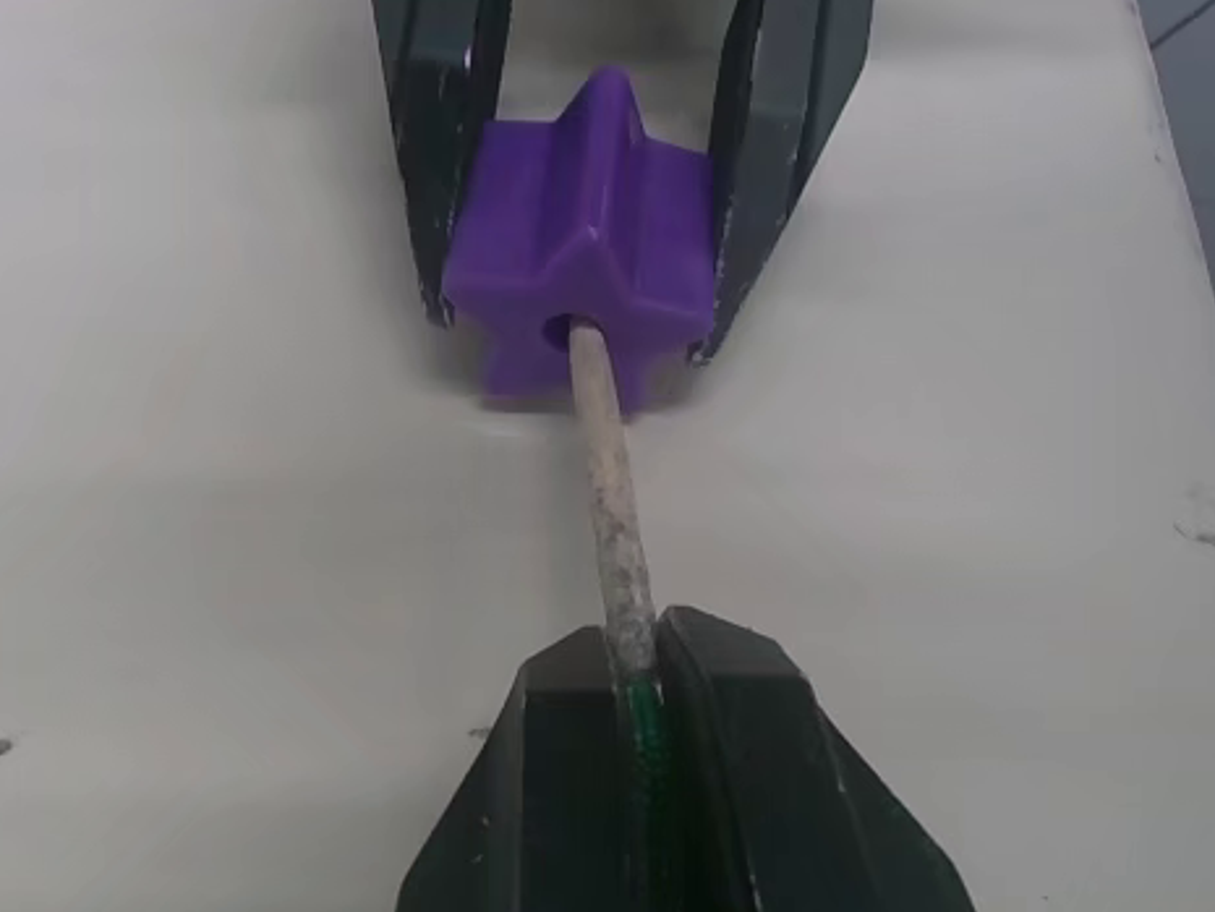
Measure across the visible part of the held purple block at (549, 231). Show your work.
Physical span ≈ 3.0 cm
Edges: (456, 222), (713, 248)
Span in the image = √((713 − 456)² + (248 − 222)²) = 258 px
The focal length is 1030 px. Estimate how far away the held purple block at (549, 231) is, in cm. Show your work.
Distance from the camera = focal length × physical span / span in the image = 1030 × 3.0 / 258 = 12.0 cm
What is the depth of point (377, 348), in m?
0.139
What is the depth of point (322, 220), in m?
0.148
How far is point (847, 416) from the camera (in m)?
0.133
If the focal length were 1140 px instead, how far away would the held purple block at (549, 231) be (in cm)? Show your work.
Distance from the camera = focal length × physical span / span in the image = 1140 × 3.0 / 258 = 13.3 cm
